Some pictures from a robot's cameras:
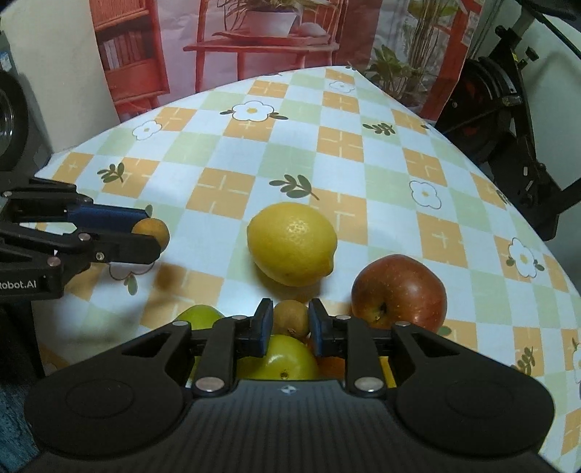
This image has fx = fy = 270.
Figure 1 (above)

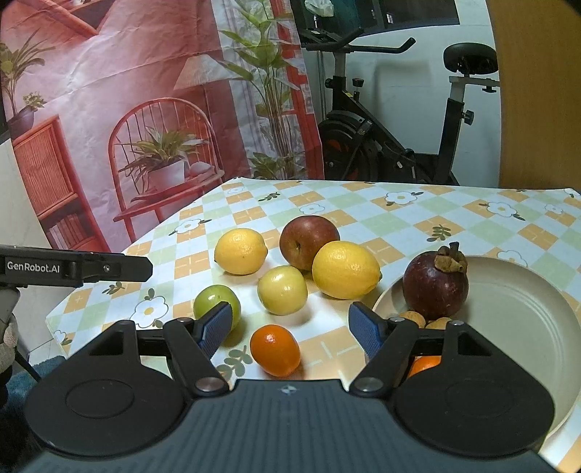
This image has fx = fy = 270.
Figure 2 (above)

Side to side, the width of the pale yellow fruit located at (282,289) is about 45mm.
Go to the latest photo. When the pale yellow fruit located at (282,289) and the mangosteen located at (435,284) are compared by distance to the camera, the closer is the mangosteen.
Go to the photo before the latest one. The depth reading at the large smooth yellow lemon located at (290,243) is 164mm.
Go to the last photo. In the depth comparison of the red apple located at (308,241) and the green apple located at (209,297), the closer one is the green apple.
